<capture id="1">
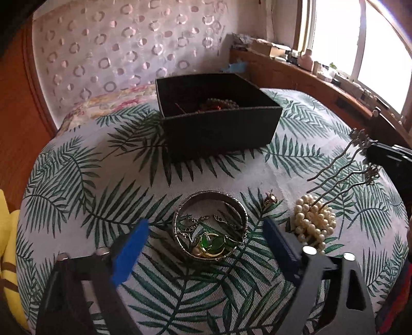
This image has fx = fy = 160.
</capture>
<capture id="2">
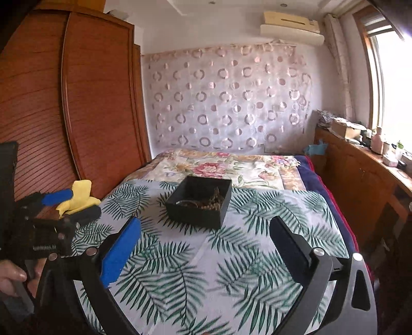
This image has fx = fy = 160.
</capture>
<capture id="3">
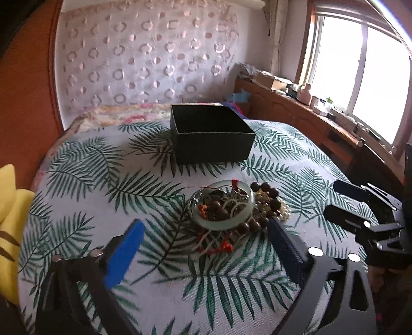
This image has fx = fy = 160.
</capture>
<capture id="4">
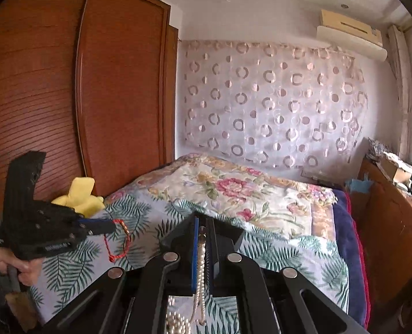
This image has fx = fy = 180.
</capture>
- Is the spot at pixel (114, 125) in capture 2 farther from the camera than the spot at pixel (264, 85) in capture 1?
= no
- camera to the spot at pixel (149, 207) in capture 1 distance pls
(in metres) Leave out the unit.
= 0.135
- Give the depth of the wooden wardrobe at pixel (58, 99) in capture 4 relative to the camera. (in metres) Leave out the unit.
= 0.625
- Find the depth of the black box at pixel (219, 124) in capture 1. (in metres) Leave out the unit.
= 0.143
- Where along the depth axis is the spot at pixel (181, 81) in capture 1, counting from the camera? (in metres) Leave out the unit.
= 0.206
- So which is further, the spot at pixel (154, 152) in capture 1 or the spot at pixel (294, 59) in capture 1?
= spot at pixel (294, 59) in capture 1
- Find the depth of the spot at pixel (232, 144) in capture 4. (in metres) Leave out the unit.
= 2.209
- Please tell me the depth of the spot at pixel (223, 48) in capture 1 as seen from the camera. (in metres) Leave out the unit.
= 1.592
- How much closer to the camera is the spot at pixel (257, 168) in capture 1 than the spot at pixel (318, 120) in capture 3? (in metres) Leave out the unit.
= 0.889
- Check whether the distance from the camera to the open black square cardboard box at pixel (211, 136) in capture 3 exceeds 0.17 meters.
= yes
